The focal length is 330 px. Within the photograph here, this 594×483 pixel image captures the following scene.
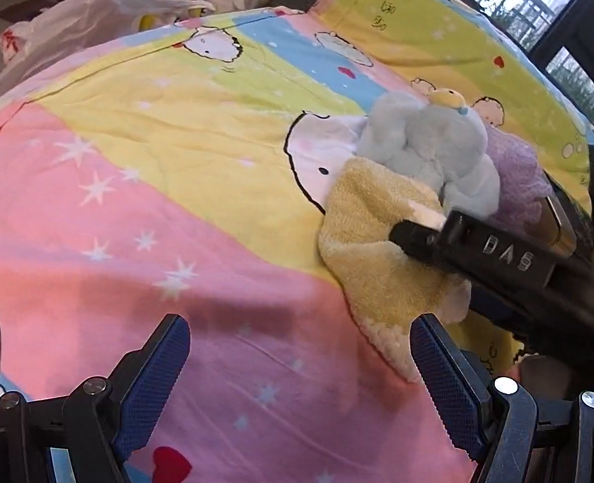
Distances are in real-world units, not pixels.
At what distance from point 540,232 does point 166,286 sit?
9.99 inches

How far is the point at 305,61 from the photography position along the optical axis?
33.9 cm

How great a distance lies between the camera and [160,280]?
0.135 m

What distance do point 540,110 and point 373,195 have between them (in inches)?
23.08

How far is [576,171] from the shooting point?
52.6 centimetres

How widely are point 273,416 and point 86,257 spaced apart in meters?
0.103

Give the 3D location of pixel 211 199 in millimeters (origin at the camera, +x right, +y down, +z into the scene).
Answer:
(-46, -23, 175)

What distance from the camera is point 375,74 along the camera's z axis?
1.400 ft

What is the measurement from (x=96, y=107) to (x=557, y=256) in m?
0.250

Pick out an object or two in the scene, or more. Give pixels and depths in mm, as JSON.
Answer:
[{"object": "striped cartoon bedsheet", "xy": [116, 183], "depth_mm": 150}, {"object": "plastic bag", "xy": [89, 15], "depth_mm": 293}]

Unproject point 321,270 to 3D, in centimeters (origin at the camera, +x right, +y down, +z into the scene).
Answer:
(1.3, 1.6, 18.3)

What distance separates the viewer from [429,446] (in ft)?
0.466

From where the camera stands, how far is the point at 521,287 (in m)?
0.104

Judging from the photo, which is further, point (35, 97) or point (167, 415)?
point (35, 97)

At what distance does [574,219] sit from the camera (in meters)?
0.220

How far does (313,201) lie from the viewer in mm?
216

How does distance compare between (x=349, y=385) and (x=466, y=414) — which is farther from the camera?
(x=349, y=385)

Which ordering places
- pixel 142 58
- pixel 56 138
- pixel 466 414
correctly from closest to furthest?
pixel 466 414
pixel 56 138
pixel 142 58
